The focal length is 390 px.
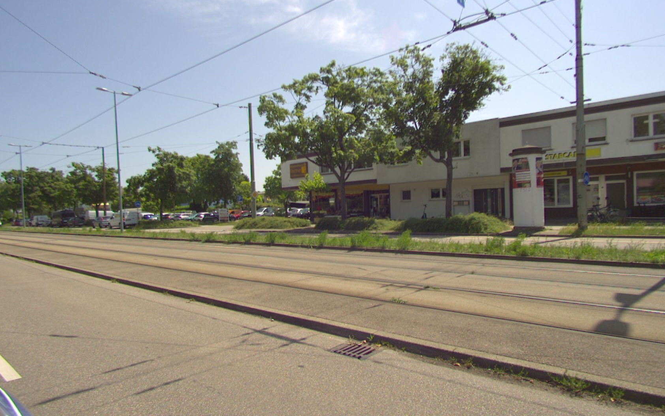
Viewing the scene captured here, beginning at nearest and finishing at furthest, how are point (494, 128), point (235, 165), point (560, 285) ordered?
point (560, 285) → point (494, 128) → point (235, 165)

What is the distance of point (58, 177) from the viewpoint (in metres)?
70.8

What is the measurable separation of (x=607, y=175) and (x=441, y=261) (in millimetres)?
21290

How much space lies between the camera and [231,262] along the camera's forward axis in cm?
1201

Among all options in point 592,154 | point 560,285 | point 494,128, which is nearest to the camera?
point 560,285

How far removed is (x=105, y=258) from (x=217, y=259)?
5.07 metres

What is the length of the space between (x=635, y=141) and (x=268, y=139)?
21351mm

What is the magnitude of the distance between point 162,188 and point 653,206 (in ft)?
142

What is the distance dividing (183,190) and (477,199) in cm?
3194

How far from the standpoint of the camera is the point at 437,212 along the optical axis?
105ft

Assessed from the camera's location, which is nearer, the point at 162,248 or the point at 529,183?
the point at 162,248

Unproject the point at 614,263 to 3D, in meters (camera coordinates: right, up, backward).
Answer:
(6.18, -1.18, -8.66)

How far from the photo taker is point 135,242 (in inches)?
908

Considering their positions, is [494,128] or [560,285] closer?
[560,285]

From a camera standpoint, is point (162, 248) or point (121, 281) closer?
point (121, 281)

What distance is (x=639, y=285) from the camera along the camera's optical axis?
675 cm

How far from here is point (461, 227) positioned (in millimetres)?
20948

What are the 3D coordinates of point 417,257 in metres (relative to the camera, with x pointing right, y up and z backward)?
(2.45, -1.39, -11.37)

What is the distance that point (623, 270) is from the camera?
8.12m

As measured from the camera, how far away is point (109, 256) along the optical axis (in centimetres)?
1519

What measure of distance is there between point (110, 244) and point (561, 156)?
27.4 meters

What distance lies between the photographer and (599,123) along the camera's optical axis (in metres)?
23.4

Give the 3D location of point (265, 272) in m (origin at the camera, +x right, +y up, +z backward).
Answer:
(-1.68, -1.55, -9.76)
